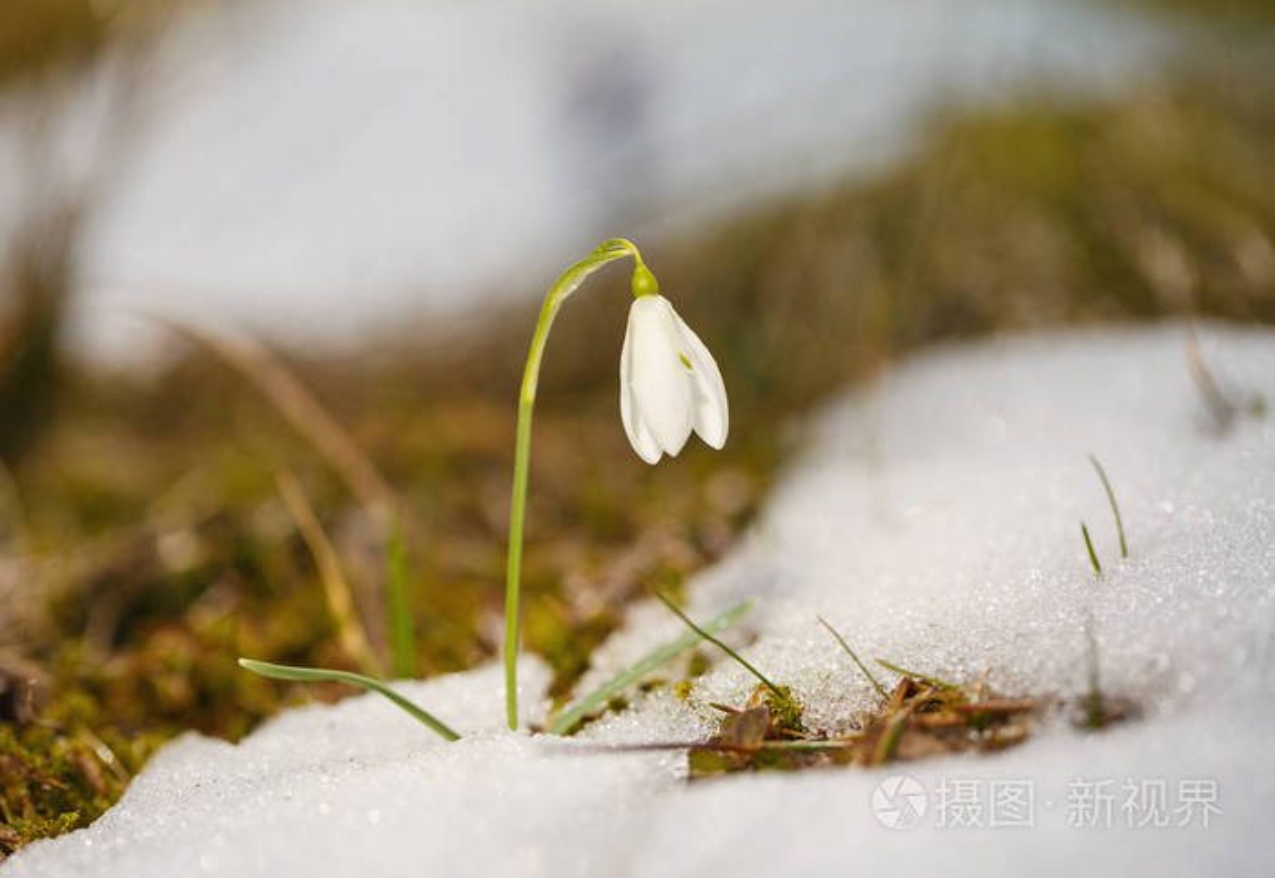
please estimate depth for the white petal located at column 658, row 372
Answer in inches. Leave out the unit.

5.2

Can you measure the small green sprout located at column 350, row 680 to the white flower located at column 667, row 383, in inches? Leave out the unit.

2.3

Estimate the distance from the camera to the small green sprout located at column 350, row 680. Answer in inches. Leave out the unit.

5.3

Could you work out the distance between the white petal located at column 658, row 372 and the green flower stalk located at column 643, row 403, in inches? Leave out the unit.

0.2

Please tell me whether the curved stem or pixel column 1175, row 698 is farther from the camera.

curved stem

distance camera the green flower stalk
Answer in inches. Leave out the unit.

5.3

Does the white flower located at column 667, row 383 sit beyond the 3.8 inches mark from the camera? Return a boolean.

True

